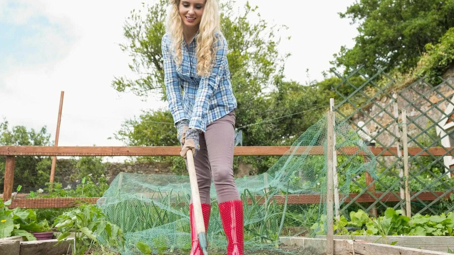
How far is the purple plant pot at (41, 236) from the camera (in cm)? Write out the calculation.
Edges: (32, 233), (53, 232)
Physical size: about 12.9 cm
Size in pixels = sqrt((53 - 32)^2 + (233 - 232)^2) = 21 px
Focal length: about 400 px
Depth = focal length * physical size / size in pixels = 400 * 12.9 / 21 = 245.7 cm
